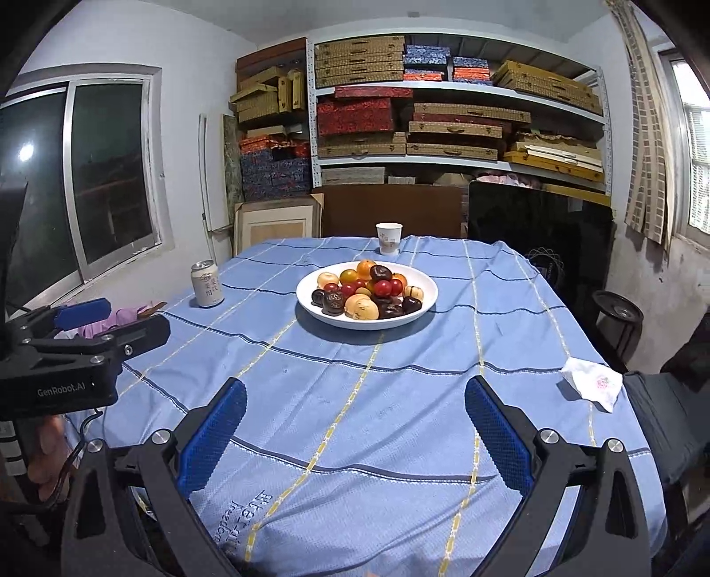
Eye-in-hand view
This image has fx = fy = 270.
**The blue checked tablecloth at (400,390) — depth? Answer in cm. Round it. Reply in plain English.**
About 32 cm.

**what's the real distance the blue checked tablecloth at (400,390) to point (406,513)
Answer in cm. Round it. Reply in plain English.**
16 cm or so.

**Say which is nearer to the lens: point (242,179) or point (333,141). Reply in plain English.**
Point (333,141) is closest.

